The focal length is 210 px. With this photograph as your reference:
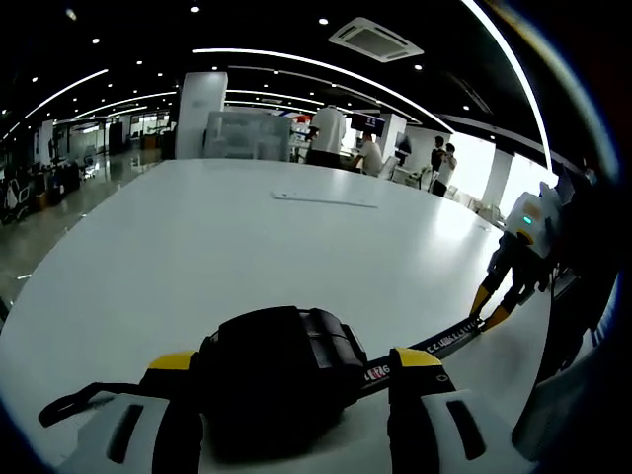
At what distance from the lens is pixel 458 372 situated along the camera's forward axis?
14.2 centimetres

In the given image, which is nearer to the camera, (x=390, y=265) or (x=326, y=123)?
(x=390, y=265)

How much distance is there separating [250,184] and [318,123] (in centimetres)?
255.9

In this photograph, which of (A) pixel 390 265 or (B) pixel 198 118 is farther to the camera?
(B) pixel 198 118

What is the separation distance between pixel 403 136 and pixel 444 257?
6107mm

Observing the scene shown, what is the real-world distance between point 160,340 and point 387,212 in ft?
1.824

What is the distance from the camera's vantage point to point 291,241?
30.1cm

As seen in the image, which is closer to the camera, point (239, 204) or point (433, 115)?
point (239, 204)

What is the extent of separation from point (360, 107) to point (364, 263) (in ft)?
23.665

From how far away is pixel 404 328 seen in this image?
192 millimetres

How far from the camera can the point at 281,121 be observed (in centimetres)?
99.2

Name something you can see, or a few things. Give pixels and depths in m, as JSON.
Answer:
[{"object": "black tape measure case", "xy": [280, 366], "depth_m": 0.068}, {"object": "white power strip", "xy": [325, 200], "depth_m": 0.498}, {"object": "blade", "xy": [438, 345], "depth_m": 0.165}]

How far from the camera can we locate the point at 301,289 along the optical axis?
0.218 meters

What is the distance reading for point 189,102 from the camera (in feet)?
10.043

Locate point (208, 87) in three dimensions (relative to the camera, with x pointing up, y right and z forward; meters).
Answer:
(3.450, -2.062, 3.081)

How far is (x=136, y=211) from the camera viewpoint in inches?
11.53

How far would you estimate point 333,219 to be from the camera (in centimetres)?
40.5

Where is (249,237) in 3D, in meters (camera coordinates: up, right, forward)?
(0.018, -0.081, 0.289)
